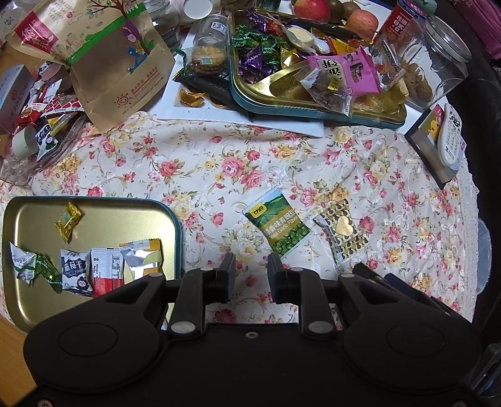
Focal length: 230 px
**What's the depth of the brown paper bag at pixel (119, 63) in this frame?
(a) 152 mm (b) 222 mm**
(b) 222 mm

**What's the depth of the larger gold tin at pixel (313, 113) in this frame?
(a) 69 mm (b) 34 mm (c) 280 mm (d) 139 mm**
(c) 280 mm

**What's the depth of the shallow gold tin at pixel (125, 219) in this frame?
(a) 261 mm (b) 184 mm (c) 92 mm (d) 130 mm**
(a) 261 mm

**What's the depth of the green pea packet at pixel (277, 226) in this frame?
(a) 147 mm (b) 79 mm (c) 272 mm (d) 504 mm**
(c) 272 mm

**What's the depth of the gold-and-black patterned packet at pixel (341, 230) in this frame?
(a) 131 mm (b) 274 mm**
(b) 274 mm

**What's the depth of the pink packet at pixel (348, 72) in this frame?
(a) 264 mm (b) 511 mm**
(a) 264 mm

